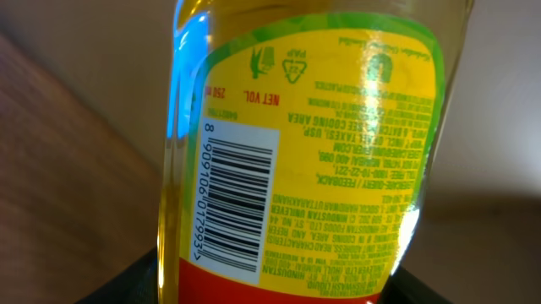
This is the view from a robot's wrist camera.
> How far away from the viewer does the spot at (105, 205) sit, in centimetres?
26.9 centimetres
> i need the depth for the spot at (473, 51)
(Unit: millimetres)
225 millimetres
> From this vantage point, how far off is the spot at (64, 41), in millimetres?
202 millimetres
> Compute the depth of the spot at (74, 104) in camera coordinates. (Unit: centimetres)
24.8 centimetres
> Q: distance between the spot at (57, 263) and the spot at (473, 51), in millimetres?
375 millimetres
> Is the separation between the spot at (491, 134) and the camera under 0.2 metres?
no
